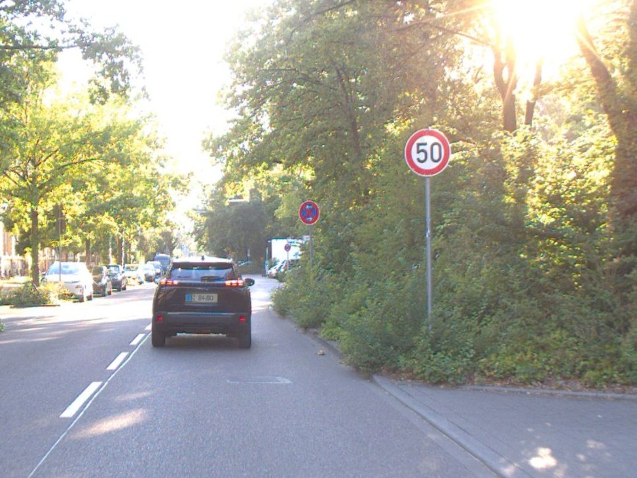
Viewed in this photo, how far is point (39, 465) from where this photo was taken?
24.9ft

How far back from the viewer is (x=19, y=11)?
23.1 meters

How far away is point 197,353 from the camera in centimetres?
1711

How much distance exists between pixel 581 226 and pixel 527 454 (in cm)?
704

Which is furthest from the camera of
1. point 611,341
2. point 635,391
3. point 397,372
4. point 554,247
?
point 554,247

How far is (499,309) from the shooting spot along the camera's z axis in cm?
1484

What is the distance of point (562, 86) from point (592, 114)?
1.42 metres

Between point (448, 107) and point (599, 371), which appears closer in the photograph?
point (599, 371)

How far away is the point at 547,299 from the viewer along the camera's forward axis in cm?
1437

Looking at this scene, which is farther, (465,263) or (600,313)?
(465,263)

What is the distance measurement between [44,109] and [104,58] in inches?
684

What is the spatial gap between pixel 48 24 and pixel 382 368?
1167 cm

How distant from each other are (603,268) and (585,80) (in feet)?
9.45

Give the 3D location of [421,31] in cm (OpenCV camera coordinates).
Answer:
(204, -392, 2129)

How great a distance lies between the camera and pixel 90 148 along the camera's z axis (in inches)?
1614

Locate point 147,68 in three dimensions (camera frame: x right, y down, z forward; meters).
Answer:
(-3.68, -3.51, 22.59)

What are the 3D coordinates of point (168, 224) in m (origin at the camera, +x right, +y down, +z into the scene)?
(-10.57, -0.93, 73.88)

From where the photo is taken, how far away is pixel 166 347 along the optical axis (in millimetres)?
18251

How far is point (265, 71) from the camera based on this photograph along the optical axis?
29.7 metres

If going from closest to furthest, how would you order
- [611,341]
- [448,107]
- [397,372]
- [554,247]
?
[611,341] → [397,372] → [554,247] → [448,107]

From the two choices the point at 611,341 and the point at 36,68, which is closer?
the point at 611,341

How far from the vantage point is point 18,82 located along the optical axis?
82.1ft

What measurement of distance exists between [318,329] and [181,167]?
57230mm
